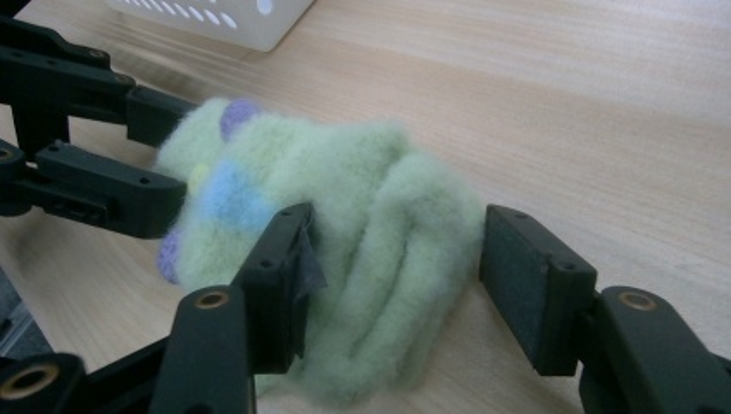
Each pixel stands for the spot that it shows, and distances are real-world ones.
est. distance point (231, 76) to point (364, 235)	16 centimeters
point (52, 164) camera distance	11 centimeters
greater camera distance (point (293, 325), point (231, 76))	point (231, 76)
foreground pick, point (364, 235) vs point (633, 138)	point (364, 235)
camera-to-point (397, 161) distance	9 centimeters
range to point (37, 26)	15 centimeters
